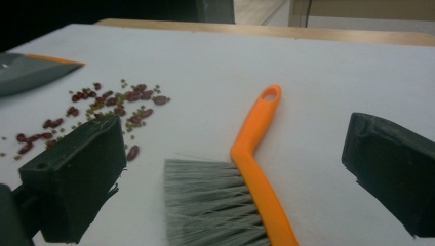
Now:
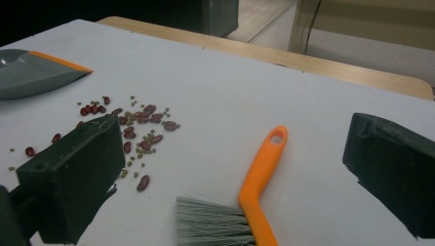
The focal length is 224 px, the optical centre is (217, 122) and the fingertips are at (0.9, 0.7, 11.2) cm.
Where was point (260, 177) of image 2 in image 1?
[254, 132]
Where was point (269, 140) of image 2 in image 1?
[262, 99]
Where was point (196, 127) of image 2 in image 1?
[187, 98]
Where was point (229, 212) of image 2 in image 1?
[220, 167]
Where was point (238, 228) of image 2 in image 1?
[230, 179]
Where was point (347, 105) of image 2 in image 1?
[344, 61]
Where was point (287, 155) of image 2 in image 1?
[283, 111]
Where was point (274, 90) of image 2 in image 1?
[266, 57]
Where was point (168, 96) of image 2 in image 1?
[158, 75]
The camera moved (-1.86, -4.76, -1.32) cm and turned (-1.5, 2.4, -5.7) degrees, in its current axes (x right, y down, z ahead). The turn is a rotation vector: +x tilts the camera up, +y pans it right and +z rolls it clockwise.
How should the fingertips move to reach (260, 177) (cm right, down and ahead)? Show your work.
In image 1: (254, 132)
Lens distortion: small
Corrected for the turn = (254, 132) rotated by (1.5, -2.4, 5.7) degrees = (244, 129)
Shift in y = 129 - 177 = -48 px
Pixels from centre = 129 - 122 = 7 px
Depth = (focal length * move down - pixels from centre * move ahead) / shift = (224 * (-4.76) - 7 * (-1.32)) / (-48) = (-1066.24 - (-9.24)) / (-48) = -1057 / (-48) = 22.0 cm
Right of the camera = (x - centre x) * depth / focal length = (260 - 217) * 22.0 / 224 = 4.2 cm
Down from the camera = (y - centre y) * depth / focal length = (177 - 122) * 22.0 / 224 = 5.4 cm
From the fingertips = (right, down, depth) - fingertips = (4.2, 5.4, 22.0) - (0.9, 0.7, 11.2) = (3.3, 4.7, 10.8) cm
Between the fingers? no
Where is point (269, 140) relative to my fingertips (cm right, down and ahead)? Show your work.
In image 1: (262, 99)
Lens distortion: small
Corrected for the turn = (262, 99) rotated by (1.5, -2.4, 5.7) degrees = (255, 97)
Shift in y = 97 - 140 = -43 px
Pixels from centre = 97 - 122 = -25 px
Depth = (focal length * move down - pixels from centre * move ahead) / shift = (224 * (-4.76) - (-25) * (-1.32)) / (-43) = (-1066.24 - 33) / (-43) = -1099.24 / (-43) = 25.6 cm
Right of the camera = (x - centre x) * depth / focal length = (269 - 217) * 25.6 / 224 = 5.9 cm
Down from the camera = (y - centre y) * depth / focal length = (140 - 122) * 25.6 / 224 = 2.1 cm
From the fingertips = (right, down, depth) - fingertips = (5.9, 2.1, 25.6) - (0.9, 0.7, 11.2) = (5.0, 1.4, 14.4) cm
Between the fingers? no
